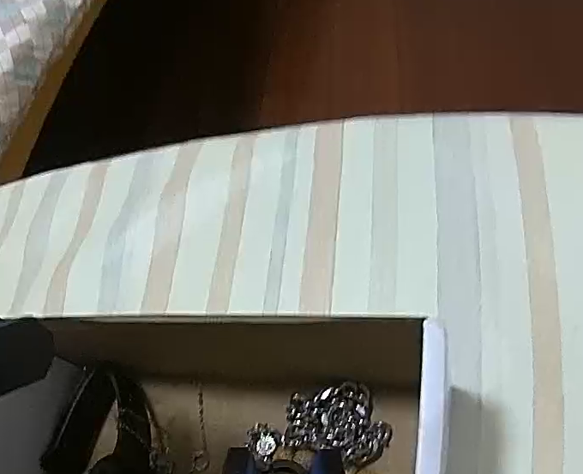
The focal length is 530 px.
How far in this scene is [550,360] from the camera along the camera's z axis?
17.8cm

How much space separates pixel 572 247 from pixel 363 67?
79.0cm

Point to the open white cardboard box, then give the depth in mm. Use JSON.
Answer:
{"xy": [434, 426], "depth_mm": 117}

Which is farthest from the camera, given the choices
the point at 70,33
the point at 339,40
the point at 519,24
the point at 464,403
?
the point at 339,40

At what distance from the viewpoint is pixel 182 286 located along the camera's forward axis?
0.25 m

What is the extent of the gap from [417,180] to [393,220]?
0.02 m

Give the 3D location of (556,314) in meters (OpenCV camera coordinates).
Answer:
(0.103, 0.026, 0.185)

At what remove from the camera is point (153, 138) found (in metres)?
1.01

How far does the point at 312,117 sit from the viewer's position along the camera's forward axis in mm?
895

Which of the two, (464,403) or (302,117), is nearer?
(464,403)

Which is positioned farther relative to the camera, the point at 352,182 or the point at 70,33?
the point at 70,33

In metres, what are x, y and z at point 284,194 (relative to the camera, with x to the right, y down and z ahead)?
(-0.003, -0.021, 0.255)

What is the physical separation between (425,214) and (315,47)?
84.3 cm

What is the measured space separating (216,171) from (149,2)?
124.2 centimetres

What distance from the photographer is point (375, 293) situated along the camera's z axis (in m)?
0.22

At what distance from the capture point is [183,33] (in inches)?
45.75

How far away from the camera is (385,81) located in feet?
2.91

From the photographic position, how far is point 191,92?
1035 millimetres
